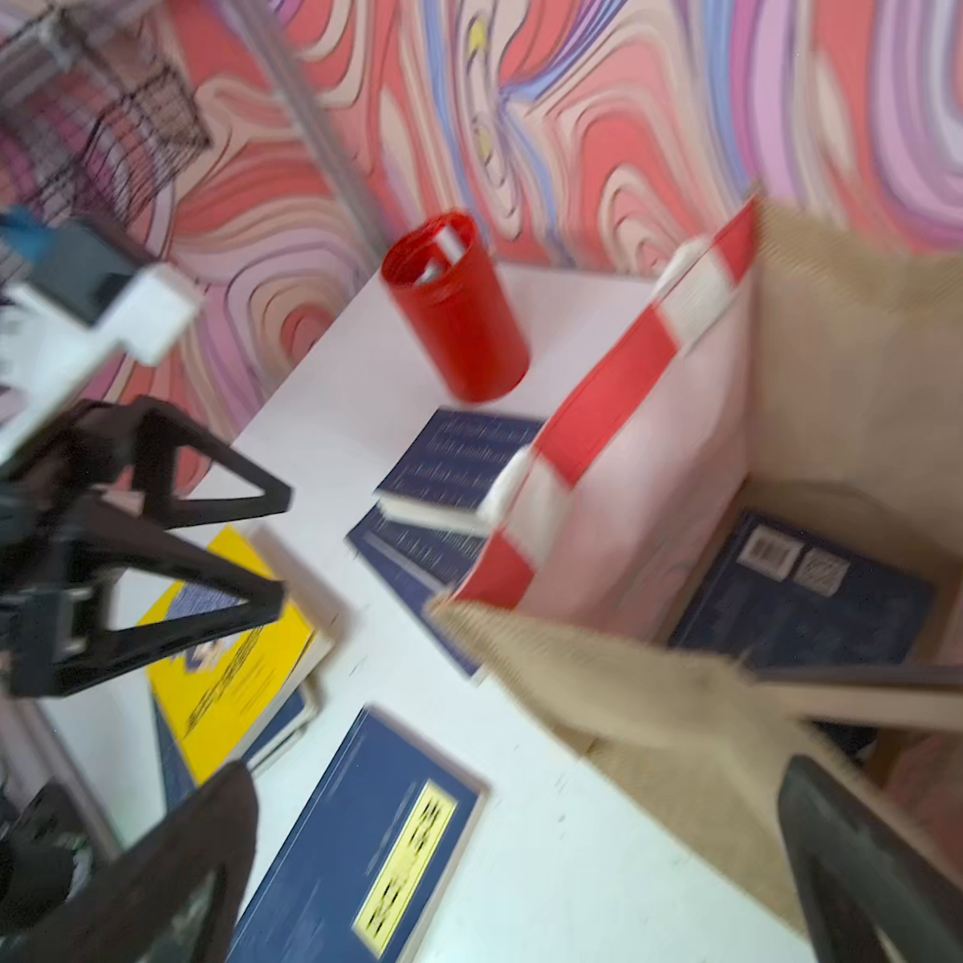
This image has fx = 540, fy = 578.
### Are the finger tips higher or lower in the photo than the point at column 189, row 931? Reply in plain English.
The finger tips are higher in the photo.

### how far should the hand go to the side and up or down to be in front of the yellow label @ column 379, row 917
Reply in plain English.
Getting the TCP in line with the yellow label @ column 379, row 917 takes 0.099 m left and 0.329 m down.

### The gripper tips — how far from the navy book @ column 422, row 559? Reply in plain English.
From the end effector fingertips to the navy book @ column 422, row 559 it is 0.416 m.

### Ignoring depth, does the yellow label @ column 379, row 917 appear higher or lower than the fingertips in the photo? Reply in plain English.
In the photo, the yellow label @ column 379, row 917 appears lower than the fingertips.

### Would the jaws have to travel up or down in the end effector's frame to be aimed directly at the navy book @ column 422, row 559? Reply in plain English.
For pointing at the navy book @ column 422, row 559, the required vertical shift in the end effector's frame is down.

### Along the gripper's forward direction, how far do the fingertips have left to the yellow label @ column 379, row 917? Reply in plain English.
The fingertips would come level with the yellow label @ column 379, row 917 after a forward move of 0.143 m.

